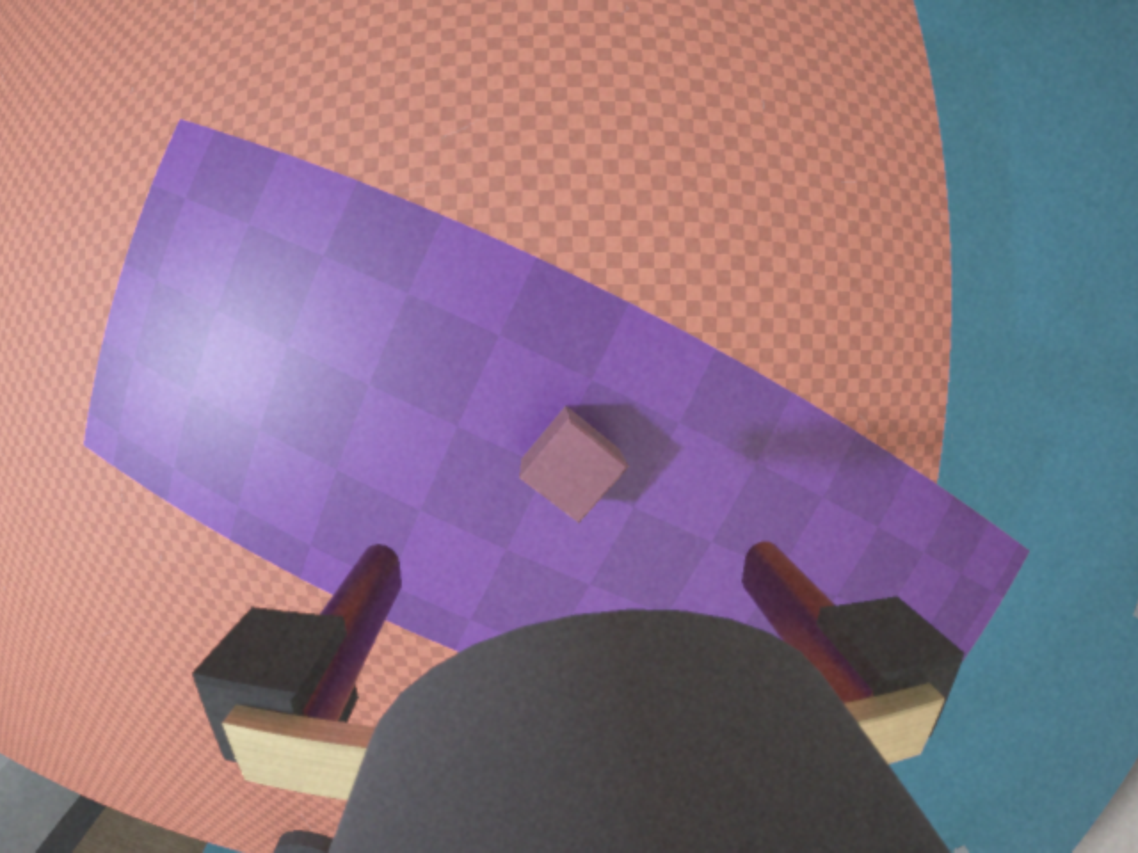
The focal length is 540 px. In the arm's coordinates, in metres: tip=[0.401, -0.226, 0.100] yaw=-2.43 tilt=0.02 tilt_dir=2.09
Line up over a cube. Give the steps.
Cube: pixel (571, 464)
Where the gripper would land: (560, 462)
Offset right in the image ≈ 0.006 m
Offset up in the image ≈ -0.001 m
Image right, in the arm's axes = (cos(yaw), sin(yaw)) = (cos(-2.43), sin(-2.43)) = (-0.757, -0.653)
Image up, in the arm's axes = (-sin(yaw), cos(yaw)) = (0.653, -0.757)
Move = offset right · image right + offset up · image up = 0.006 · (-0.757, -0.653) + (-0.001) · (0.653, -0.757) = (-0.005, -0.003) m
Goal = tip + move = (0.401, -0.226) + (-0.005, -0.003) = (0.396, -0.229) m
Length of the move = √((-0.005)² + (-0.003)²) = 0.006 m
Lined up already (within 0.02 m)? 0.006 < 0.02, so yes
